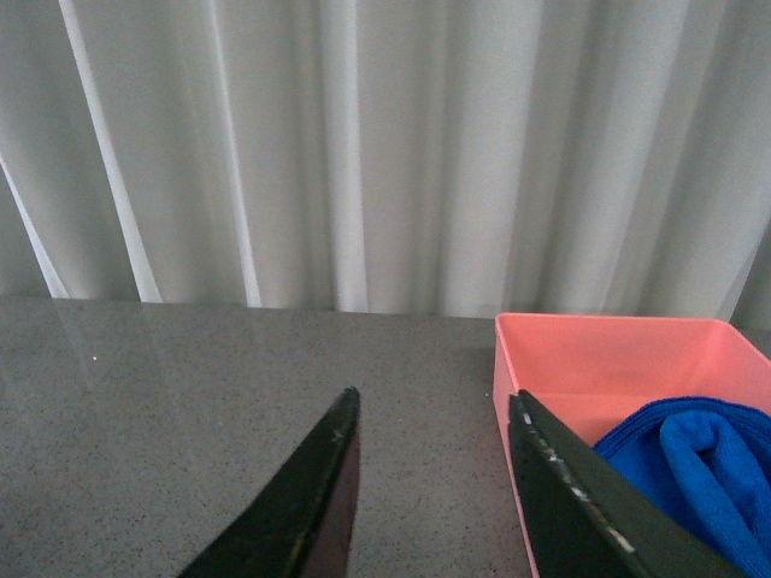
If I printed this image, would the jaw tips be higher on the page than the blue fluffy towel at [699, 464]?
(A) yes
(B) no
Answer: A
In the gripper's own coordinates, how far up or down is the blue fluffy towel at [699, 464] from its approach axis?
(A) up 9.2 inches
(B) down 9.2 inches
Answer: B
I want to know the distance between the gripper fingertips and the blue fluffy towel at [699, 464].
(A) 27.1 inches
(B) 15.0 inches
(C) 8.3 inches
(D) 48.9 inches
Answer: B
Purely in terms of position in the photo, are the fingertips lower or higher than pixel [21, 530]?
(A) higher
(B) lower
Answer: A
